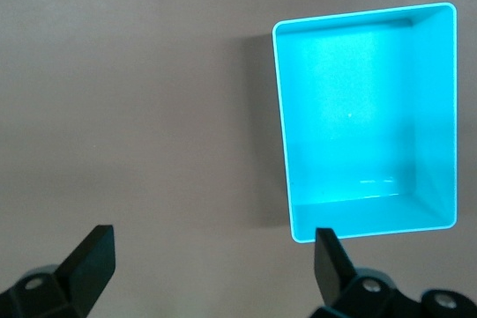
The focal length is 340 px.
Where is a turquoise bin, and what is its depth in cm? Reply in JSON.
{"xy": [368, 77], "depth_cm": 55.1}
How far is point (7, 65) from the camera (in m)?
0.560
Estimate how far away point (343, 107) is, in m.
0.561
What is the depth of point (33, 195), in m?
0.596
